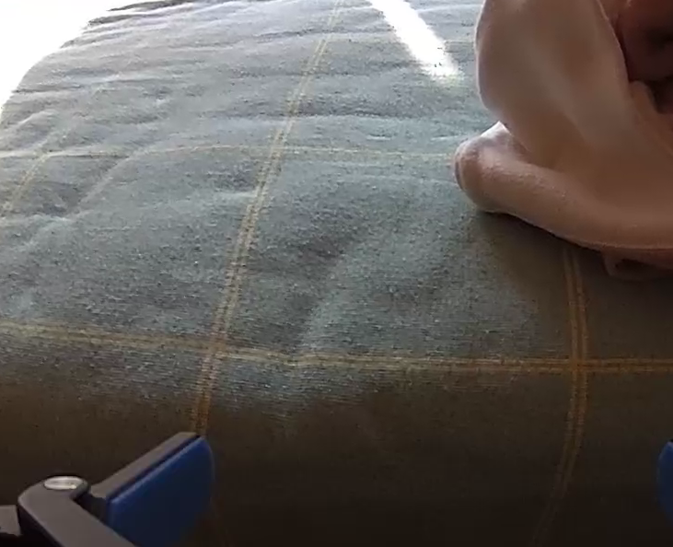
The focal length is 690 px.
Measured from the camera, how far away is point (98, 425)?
0.28 meters

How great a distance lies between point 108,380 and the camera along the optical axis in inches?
11.31

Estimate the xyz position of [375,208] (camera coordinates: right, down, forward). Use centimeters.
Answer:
(1.9, -3.3, 34.9)

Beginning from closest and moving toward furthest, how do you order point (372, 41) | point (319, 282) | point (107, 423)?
point (107, 423) < point (319, 282) < point (372, 41)

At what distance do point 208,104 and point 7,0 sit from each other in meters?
0.45

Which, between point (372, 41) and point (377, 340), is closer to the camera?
point (377, 340)

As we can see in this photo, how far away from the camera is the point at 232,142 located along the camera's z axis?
40.3cm

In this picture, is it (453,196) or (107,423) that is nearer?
(107,423)

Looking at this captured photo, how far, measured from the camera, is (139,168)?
392 mm

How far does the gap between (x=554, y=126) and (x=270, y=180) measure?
0.15 m

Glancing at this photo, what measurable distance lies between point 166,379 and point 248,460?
50 mm

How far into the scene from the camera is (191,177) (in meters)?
0.38

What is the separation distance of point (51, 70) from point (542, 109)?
0.41 metres

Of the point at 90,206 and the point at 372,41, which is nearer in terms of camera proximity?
the point at 90,206

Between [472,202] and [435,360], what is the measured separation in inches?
3.97

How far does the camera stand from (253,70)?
1.557 ft

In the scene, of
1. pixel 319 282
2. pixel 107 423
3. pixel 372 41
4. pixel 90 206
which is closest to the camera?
pixel 107 423

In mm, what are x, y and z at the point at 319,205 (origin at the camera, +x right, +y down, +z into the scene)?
(-9, -35, 352)

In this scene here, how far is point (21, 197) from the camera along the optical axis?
0.38 meters

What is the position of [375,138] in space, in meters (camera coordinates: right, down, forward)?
(0.022, -0.079, 0.397)

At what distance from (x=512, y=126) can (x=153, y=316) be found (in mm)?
204

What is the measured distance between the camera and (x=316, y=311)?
0.30 metres

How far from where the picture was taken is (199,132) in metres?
0.42
